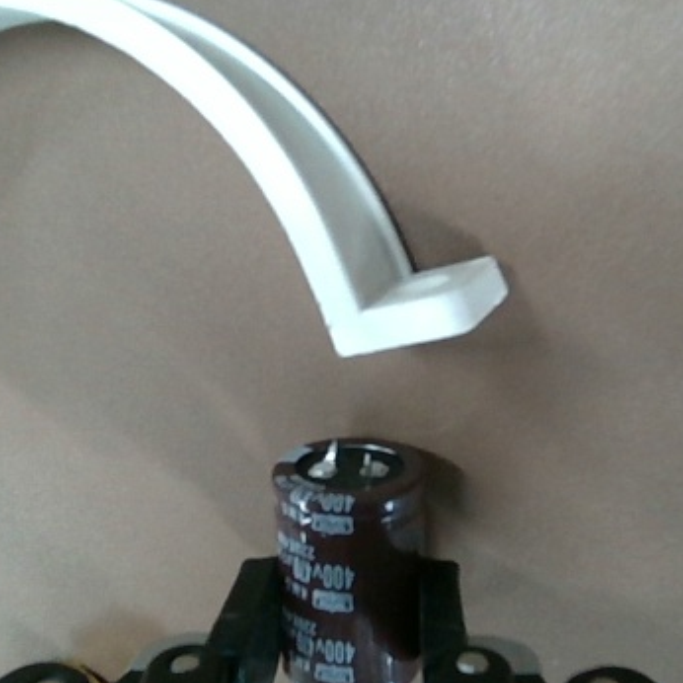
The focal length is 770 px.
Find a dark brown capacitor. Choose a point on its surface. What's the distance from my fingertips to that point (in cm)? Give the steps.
Where the fingertips would meet: pixel (347, 631), depth ≈ 16.4 cm
Dark brown capacitor: pixel (346, 567), depth ≈ 13.8 cm
Ahead = object depth − fingertip depth = 13.8 − 16.4 = -2.6 cm
Right of the fingertips ≈ 0.2 cm
Down from the fingertips ≈ -2.1 cm
Total distance = √(ahead² + right² + down²) = √((-2.6)² + 0.2² + (-2.1)²) = 3.3 cm
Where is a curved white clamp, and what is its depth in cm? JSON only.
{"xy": [261, 129], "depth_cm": 12.5}
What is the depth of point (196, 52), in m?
0.126
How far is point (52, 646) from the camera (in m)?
0.215
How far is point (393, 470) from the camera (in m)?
0.148
